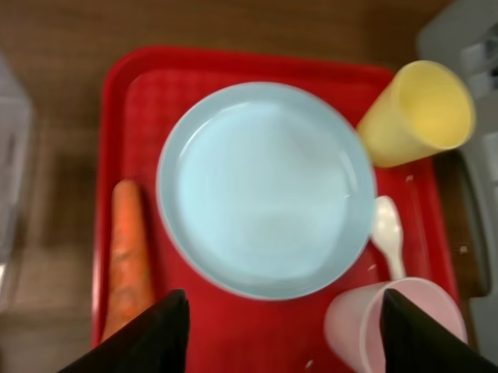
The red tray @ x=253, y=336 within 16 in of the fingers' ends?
yes
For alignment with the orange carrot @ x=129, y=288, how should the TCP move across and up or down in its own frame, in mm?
left by 105 mm / down by 86 mm
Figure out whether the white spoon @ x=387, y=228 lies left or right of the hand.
right
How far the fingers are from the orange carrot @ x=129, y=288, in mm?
167 mm
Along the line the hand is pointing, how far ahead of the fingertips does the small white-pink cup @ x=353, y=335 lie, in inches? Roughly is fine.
3 in
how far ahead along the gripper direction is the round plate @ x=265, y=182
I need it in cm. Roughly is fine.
20 cm
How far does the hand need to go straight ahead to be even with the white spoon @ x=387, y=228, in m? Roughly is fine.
0.19 m
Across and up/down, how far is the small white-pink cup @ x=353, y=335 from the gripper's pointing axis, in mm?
right by 42 mm / down by 105 mm
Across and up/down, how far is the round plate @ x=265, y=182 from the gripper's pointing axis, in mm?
left by 20 mm / down by 54 mm
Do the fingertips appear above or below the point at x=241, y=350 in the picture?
above
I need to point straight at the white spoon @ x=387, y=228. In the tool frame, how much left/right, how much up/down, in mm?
right by 91 mm / down by 97 mm
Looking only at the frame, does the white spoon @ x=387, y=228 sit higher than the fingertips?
yes
